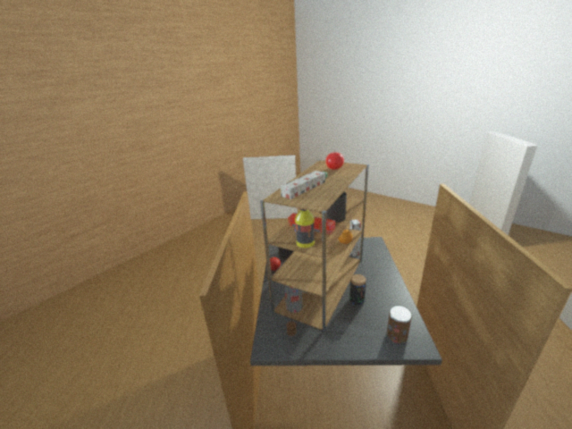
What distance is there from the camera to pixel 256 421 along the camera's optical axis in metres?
1.576

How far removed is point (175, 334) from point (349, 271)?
1449 millimetres

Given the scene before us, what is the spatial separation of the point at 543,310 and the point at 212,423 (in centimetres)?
160.0

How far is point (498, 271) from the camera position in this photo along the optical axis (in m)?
1.098

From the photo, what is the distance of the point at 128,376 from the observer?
185.4 centimetres

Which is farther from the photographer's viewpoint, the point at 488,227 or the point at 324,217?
the point at 488,227

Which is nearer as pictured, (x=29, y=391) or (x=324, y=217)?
(x=324, y=217)

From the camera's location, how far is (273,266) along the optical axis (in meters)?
1.427

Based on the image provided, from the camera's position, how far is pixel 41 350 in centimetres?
207.1

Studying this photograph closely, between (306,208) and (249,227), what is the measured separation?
0.773 m

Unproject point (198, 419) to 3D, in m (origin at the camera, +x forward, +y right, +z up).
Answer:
(1.601, -0.475, -1.119)

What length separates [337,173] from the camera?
3.881ft

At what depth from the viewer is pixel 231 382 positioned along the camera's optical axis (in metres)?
1.141

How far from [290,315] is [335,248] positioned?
0.346m

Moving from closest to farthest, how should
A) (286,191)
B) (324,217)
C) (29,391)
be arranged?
(324,217) → (286,191) → (29,391)

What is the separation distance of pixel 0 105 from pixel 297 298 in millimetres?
2472

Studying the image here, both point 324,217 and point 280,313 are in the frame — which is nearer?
point 324,217

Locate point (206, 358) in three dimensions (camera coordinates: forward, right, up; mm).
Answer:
(1937, -528, -953)

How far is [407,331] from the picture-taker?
101.9 centimetres

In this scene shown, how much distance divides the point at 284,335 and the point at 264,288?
287 millimetres

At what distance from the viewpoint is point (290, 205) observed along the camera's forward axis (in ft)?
3.091

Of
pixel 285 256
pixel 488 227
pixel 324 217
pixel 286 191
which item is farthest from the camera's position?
pixel 285 256

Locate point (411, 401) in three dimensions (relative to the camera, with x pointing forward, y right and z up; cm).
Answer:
(162.1, 69.3, -103.4)
